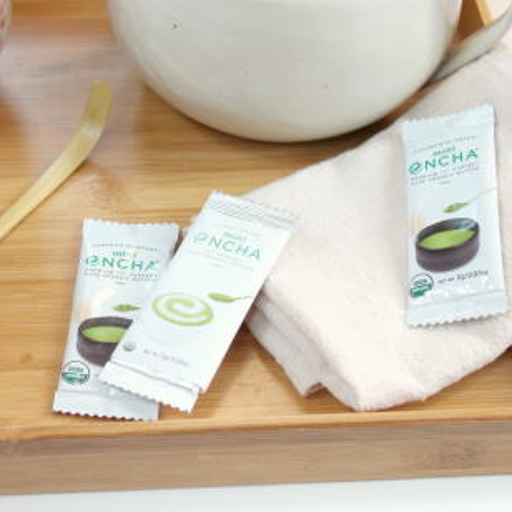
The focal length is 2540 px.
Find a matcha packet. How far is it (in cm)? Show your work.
Position in the image: (200, 301)
Opposite edges: (140, 394), (261, 205)
Size in pixels = √((261 - 140)² + (394 - 205)²) = 224 px
Actual size ≈ 7.5 cm
Distance = focal length × actual size / size in pixels = 2540 × 7.5 / 224 = 85.0 cm
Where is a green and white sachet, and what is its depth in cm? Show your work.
Position in the image: (452, 218)
Opposite edges: (451, 115), (454, 321)
Size in pixels = √((454 - 451)² + (321 - 115)²) = 206 px
Actual size ≈ 7.1 cm
Distance = focal length × actual size / size in pixels = 2540 × 7.1 / 206 = 87.5 cm
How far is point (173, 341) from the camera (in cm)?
84.0
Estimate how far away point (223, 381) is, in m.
0.851
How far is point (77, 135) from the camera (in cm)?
92.8
